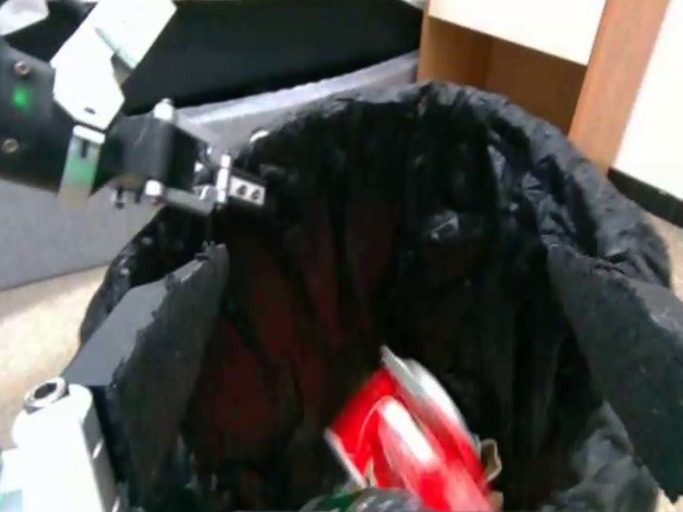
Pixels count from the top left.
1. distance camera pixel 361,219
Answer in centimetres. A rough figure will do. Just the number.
32
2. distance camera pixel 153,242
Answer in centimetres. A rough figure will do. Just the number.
24
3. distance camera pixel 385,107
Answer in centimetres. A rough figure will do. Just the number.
28
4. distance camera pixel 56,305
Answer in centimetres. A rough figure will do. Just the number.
64
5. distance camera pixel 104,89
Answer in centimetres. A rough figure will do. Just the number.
22
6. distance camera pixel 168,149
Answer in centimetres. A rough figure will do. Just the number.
22
